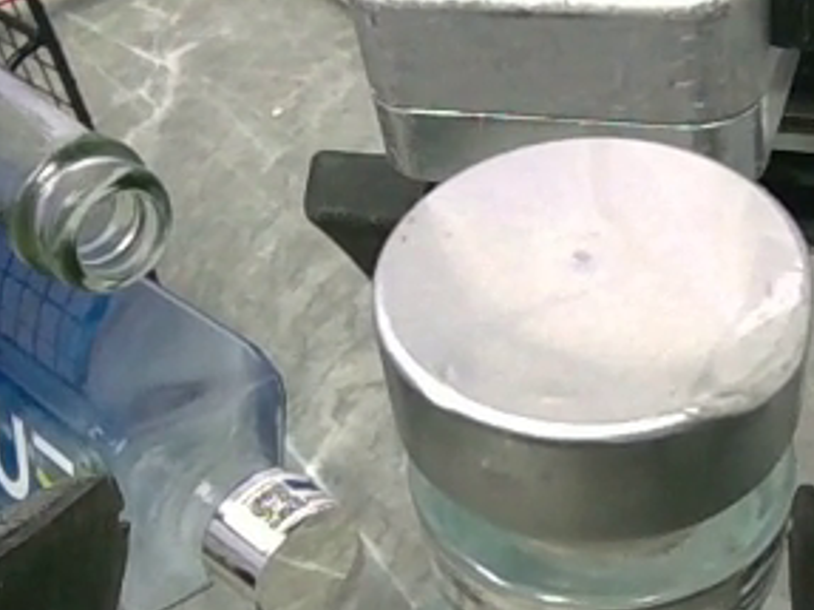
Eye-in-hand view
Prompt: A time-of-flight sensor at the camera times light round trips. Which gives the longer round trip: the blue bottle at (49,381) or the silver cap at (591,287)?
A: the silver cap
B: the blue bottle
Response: B

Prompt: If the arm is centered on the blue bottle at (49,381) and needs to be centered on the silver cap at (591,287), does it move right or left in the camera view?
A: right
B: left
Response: A

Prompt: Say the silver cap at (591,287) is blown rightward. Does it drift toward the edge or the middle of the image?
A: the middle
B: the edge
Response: B

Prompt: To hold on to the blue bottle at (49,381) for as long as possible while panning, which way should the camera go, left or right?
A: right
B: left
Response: B

